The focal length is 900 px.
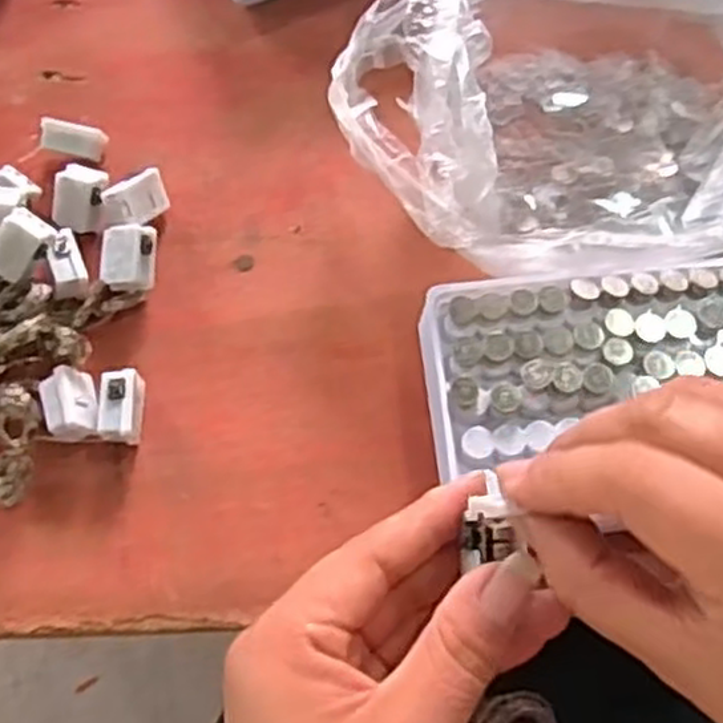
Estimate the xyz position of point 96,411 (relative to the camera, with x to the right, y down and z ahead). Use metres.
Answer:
(-0.104, 0.019, 0.361)

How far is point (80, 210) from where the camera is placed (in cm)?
38.7

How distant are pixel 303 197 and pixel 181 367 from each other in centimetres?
9.4

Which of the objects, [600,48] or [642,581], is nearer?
[642,581]

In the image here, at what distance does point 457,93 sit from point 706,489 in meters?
0.20

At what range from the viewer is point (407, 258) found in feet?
1.28

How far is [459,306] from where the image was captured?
13.64 inches

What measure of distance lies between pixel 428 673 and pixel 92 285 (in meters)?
0.22

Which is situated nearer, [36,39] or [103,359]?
[103,359]

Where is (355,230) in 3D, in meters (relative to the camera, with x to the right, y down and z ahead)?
(-0.003, -0.059, 0.398)

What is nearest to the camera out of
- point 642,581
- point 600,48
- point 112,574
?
point 642,581

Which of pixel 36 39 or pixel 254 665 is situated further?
pixel 36 39

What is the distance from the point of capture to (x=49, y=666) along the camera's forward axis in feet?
2.83

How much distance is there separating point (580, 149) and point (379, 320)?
0.402 ft

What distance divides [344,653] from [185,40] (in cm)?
30.7

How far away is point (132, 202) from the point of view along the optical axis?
382mm

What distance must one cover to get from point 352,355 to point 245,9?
0.626ft

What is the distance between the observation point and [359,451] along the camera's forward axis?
14.42 inches

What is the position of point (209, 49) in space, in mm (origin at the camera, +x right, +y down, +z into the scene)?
(-75, -154, 434)

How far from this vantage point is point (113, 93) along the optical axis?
1.404 ft

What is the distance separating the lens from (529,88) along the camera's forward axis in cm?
41.4

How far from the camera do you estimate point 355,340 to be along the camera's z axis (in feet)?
1.25

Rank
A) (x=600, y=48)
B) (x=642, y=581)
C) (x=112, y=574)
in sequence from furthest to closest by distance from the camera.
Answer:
(x=600, y=48) → (x=112, y=574) → (x=642, y=581)
